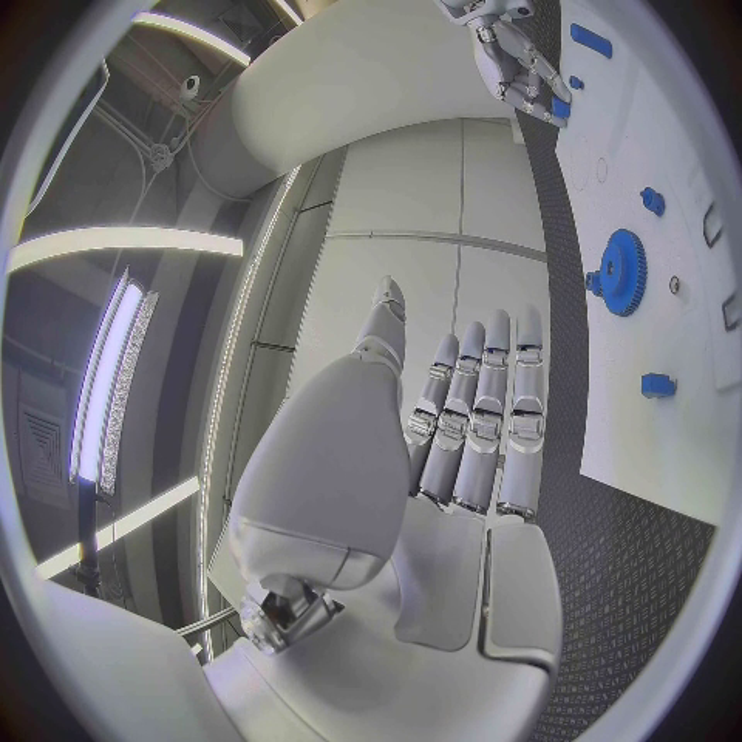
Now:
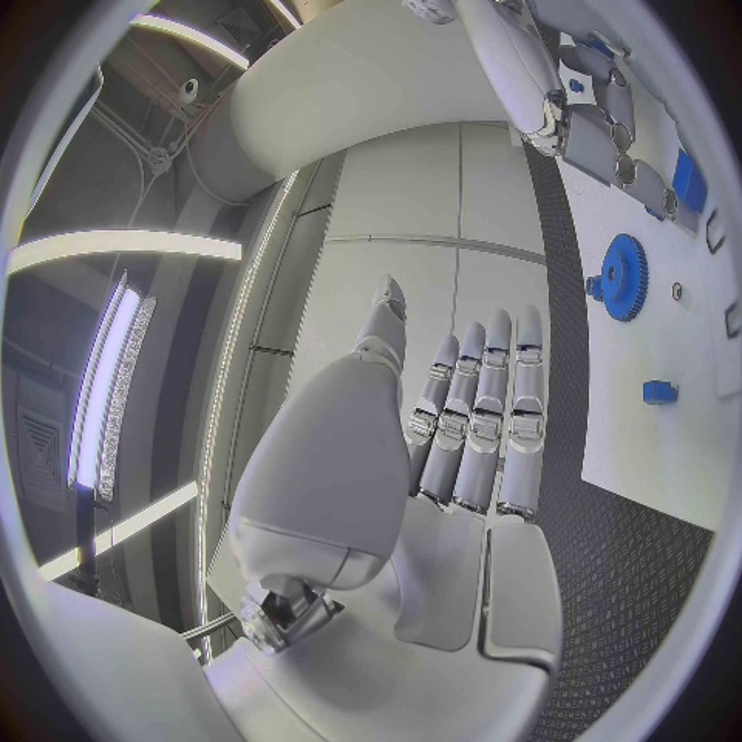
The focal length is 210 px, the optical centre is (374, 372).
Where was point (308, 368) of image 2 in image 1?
[309, 366]
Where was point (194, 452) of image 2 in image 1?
[195, 447]
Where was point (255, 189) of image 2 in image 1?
[257, 185]
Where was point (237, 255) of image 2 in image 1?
[238, 251]
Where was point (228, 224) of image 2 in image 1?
[229, 221]
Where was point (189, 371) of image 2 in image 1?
[190, 367]
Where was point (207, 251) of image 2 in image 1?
[209, 247]
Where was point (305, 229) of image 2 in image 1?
[306, 225]
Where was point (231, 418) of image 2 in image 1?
[232, 413]
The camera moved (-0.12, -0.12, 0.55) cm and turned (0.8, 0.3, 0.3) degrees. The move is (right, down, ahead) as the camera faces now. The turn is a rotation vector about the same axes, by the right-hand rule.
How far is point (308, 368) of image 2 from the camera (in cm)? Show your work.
In image 1: (309, 366)
Lens distortion: small
Corrected for the turn = (309, 366) rotated by (-0.8, -0.3, -0.3) degrees = (308, 369)
Parallax in y = 369 - 368 = 1 px, too small to triangulate
Estimated depth: about 119.6 cm
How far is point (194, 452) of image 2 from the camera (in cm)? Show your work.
In image 1: (195, 447)
Lens distortion: too large to triangulate
Estimated depth: about 137.1 cm
